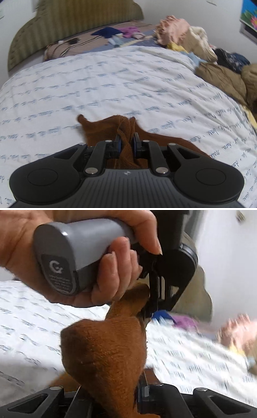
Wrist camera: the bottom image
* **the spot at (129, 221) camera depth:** 14.3 centimetres
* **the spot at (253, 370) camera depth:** 49.0 centimetres
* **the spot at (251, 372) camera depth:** 48.7 centimetres
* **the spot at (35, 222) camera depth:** 10.7 centimetres
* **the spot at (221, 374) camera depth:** 44.0 centimetres
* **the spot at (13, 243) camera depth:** 10.6 centimetres
